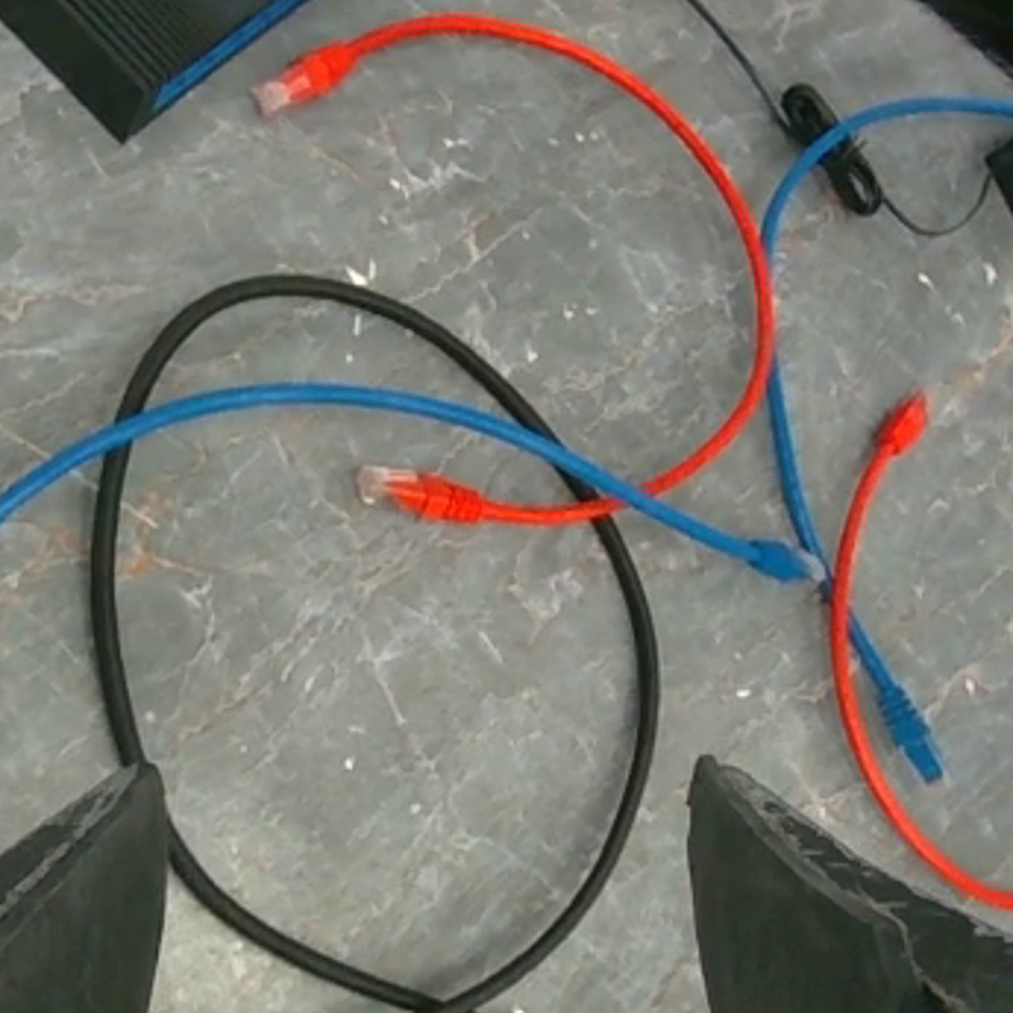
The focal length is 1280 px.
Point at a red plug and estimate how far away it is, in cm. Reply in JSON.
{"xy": [327, 63], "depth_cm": 42.7}
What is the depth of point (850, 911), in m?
0.098
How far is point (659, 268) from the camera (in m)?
0.497
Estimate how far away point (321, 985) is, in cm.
37.5
